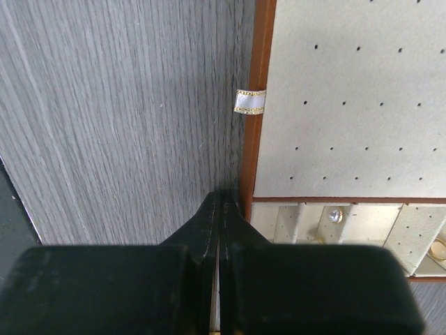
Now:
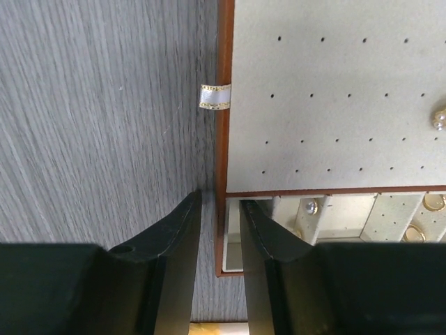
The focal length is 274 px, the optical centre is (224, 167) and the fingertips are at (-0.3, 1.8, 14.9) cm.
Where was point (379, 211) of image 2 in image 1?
[404, 223]
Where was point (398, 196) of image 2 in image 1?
[425, 208]
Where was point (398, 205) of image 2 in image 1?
[425, 217]
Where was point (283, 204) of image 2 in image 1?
[308, 211]
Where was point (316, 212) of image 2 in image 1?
[340, 221]
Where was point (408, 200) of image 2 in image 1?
[435, 212]
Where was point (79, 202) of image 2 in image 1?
[118, 212]
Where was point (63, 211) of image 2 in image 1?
[102, 220]
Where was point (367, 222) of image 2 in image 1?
[390, 233]
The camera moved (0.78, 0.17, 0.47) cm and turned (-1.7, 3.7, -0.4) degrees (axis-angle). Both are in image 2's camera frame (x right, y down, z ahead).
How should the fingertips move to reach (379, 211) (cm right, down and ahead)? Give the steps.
Match in image 1: (404, 223)
Lens distortion: small
Corrected for the turn = (404, 223) rotated by (1.7, -3.7, 0.4) degrees = (378, 214)
Shift in y = 214 - 211 = 3 px, too small to triangulate
Depth ~ 15.6 cm
Right of the camera ~ 9.0 cm
Down from the camera ~ 2.6 cm
From the fingertips = (right, down, depth) - fingertips = (9.0, 2.6, 15.6) - (-0.3, 1.8, 14.9) = (9.3, 0.8, 0.7) cm
Between the fingers? no
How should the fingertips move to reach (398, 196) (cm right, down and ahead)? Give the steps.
Match in image 1: (425, 208)
Lens distortion: small
Corrected for the turn = (425, 208) rotated by (1.7, -3.7, 0.4) degrees = (398, 199)
Shift in y = 199 - 196 = 3 px, too small to triangulate
Depth ~ 14.1 cm
Right of the camera = (x - centre x) * depth / focal length = (398 - 224) * 14.1 / 274 = 9.0 cm
Down from the camera = (y - centre y) * depth / focal length = (196 - 167) * 14.1 / 274 = 1.5 cm
From the fingertips = (right, down, depth) - fingertips = (9.0, 1.5, 14.1) - (-0.3, 1.8, 14.9) = (9.3, -0.3, -0.8) cm
Between the fingers? no
